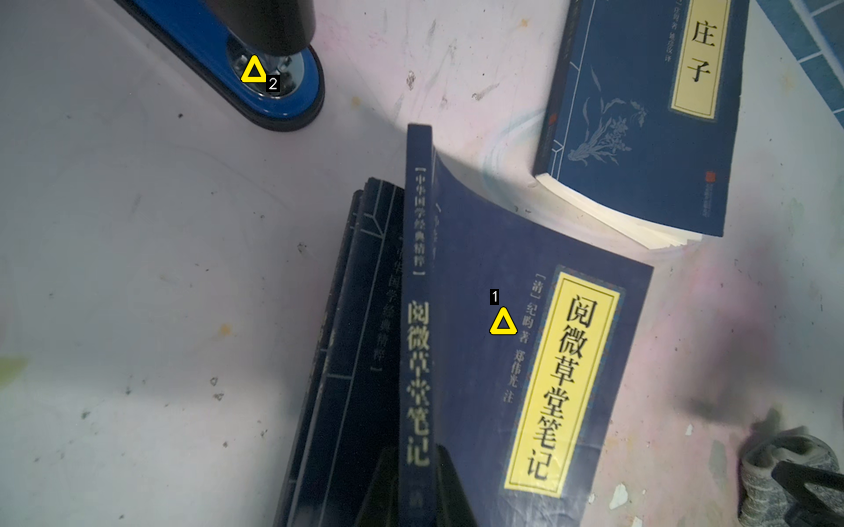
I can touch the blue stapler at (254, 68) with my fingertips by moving 6 centimetres to the left, 11 centimetres up and 8 centimetres forward.
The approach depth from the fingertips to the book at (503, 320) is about 4 centimetres.
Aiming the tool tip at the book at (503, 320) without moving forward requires 4 centimetres to the right and 2 centimetres up.
